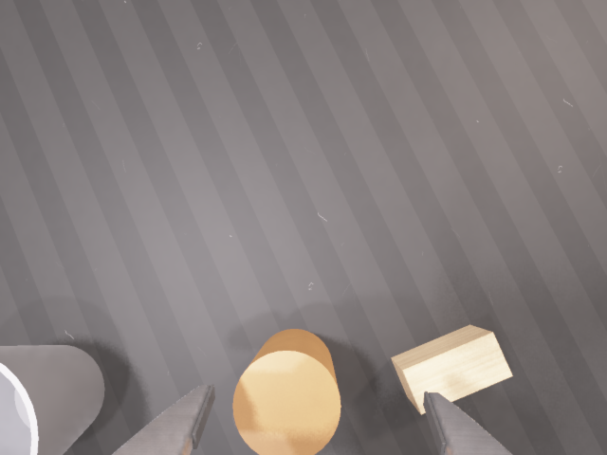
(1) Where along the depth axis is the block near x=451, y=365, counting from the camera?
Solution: Maybe 0.255 m.
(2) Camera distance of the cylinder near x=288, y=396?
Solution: Depth: 0.210 m.
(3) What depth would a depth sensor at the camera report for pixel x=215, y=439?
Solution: The camera is 0.292 m from pixel x=215, y=439.
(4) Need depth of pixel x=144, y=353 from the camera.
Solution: Around 0.298 m.
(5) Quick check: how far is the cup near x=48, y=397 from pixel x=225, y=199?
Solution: Roughly 0.150 m in a straight line.
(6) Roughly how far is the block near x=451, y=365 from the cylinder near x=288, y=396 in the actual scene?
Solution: 0.100 m
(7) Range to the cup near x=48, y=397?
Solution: Maybe 0.221 m.
